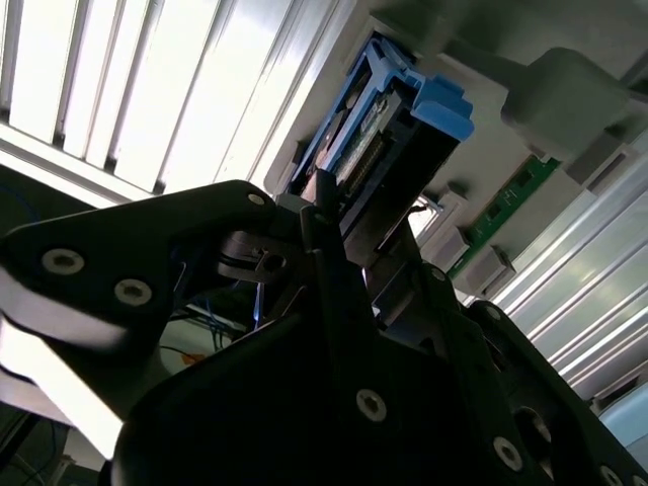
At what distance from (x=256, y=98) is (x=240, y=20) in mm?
48

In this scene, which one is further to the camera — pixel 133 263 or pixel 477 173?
pixel 477 173

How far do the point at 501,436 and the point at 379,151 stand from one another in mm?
91

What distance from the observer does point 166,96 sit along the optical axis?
27.8cm

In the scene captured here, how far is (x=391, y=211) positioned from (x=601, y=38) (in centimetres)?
20.8

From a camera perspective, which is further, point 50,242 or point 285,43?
point 285,43

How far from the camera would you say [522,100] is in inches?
5.28

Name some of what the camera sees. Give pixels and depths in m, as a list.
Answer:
- disk (405, 131): 0.128 m

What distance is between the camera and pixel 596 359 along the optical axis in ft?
1.27

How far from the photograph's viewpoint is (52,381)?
0.07 m

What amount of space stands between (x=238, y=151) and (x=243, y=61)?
0.06 m

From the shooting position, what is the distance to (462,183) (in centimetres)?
29.0

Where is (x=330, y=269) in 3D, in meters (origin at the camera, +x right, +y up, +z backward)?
(0.002, -0.007, -0.094)

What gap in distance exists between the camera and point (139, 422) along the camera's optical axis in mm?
56

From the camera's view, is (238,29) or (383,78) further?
(238,29)

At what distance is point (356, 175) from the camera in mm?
141

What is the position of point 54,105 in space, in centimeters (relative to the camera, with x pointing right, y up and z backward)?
(-19.3, 9.7, -28.5)

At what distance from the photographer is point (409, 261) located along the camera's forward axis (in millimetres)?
128
